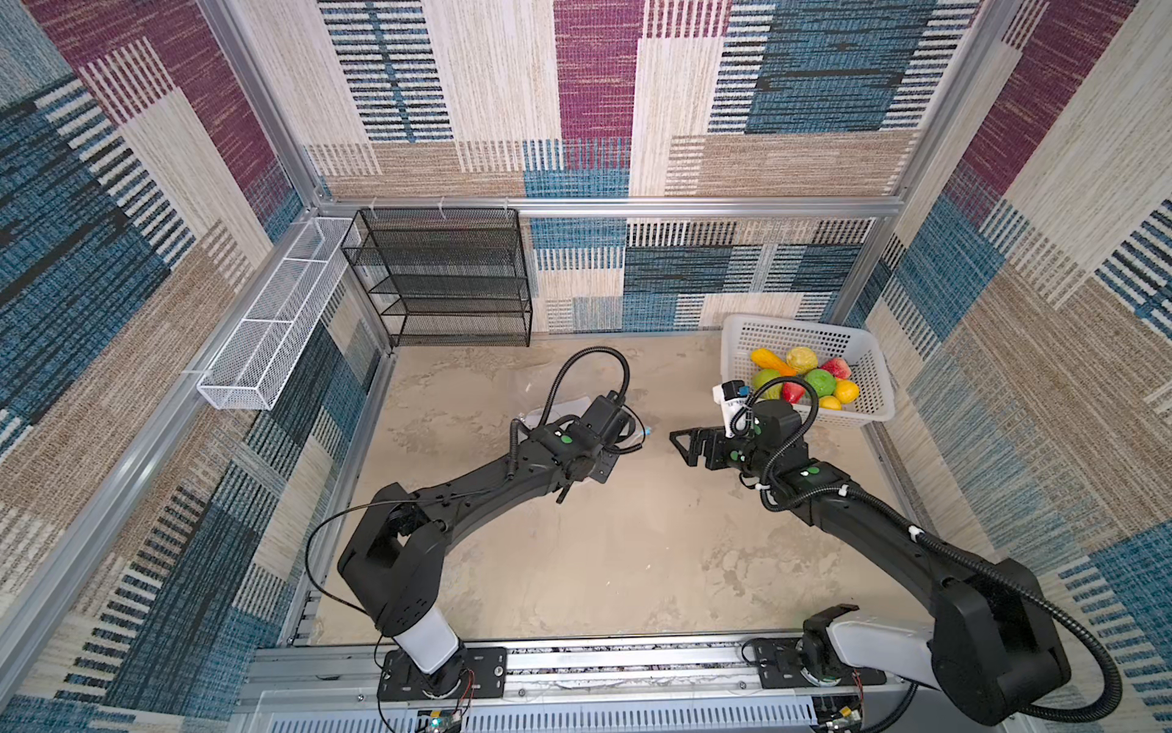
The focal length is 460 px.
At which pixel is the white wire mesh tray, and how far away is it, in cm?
(255, 365), 71.9 cm
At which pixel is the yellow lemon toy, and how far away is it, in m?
(846, 391), 1.042 m
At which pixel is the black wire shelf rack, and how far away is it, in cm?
(436, 277), 111.5 cm
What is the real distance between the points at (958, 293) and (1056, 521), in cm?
39.3
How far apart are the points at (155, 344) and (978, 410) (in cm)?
125.0
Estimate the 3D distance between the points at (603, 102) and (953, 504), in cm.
96.7
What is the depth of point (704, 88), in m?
0.803
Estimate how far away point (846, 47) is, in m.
0.760
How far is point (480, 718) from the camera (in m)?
0.716
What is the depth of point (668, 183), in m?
0.948
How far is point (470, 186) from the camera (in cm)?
93.9
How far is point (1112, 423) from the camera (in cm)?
58.8
